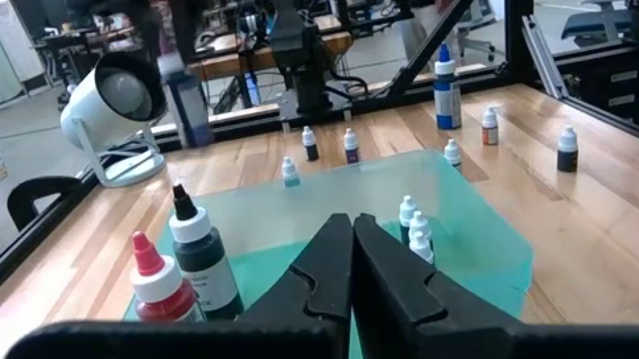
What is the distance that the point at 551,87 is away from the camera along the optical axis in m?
0.68

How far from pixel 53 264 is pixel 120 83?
284 mm

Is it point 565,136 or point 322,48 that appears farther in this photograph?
point 322,48

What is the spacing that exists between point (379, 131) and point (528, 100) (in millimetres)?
242

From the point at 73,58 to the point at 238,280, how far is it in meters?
4.54

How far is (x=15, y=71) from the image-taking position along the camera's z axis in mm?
4094

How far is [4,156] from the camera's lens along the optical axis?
11.811 feet

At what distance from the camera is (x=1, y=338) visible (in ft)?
1.27

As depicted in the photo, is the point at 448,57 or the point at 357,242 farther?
the point at 448,57

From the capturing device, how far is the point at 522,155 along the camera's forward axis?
51.5 cm

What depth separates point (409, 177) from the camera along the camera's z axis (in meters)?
0.41

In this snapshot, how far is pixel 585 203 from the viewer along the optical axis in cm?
40.4

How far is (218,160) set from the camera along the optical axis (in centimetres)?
71.2

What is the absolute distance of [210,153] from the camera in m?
0.74

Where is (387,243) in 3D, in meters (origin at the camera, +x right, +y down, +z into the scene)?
(0.014, 0.013, 0.086)

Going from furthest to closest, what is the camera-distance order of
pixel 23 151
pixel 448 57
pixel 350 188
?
pixel 23 151 > pixel 448 57 > pixel 350 188

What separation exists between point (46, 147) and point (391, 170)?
4000 mm

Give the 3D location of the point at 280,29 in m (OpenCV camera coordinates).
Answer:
(-0.062, -0.240, 0.674)

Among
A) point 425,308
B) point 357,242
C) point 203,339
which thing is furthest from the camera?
point 357,242

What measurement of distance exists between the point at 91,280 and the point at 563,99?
2.253 feet

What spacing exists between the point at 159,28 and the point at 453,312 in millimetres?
423

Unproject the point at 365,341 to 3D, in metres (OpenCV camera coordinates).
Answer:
(0.009, 0.033, 0.088)

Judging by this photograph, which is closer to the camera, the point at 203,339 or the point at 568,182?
the point at 203,339
